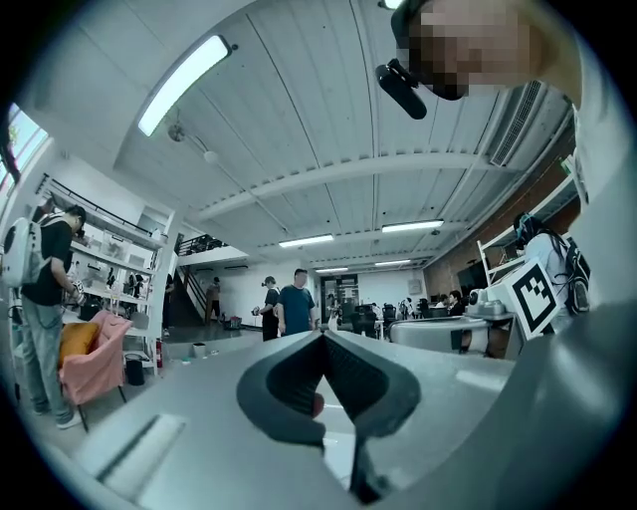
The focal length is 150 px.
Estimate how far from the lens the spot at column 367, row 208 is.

About 2711 millimeters from the camera.

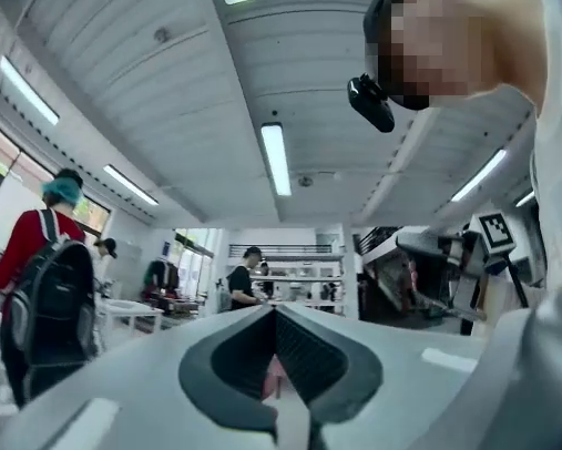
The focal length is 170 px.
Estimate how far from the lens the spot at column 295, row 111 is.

About 1580 millimeters from the camera.

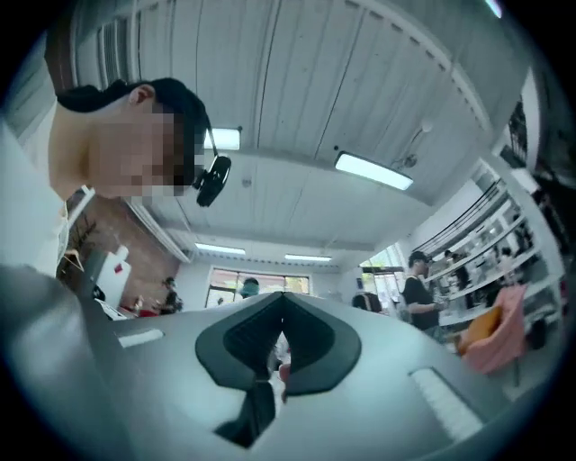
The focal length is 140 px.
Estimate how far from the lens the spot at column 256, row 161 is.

About 1487 millimeters from the camera.

